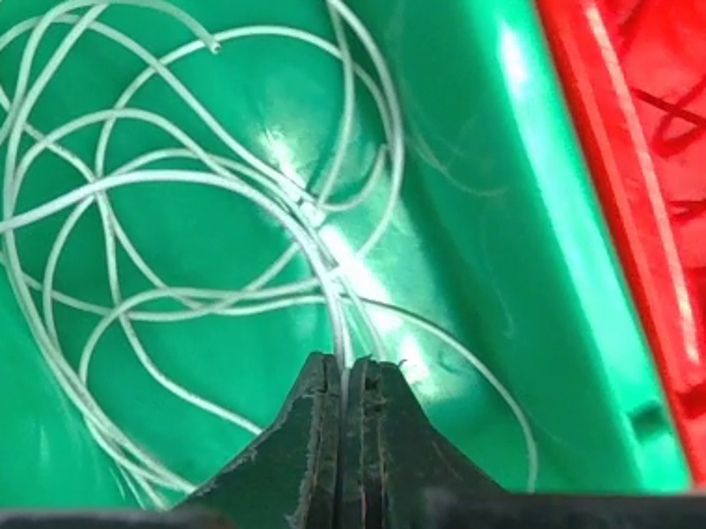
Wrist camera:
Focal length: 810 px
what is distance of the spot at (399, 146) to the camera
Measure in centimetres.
18.6 cm.
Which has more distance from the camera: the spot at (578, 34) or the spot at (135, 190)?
The spot at (135, 190).
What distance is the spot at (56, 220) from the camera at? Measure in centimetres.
18.4 cm.
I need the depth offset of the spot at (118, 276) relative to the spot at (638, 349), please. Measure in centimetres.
5.2 cm.
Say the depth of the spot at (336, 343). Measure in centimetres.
19.9 cm.
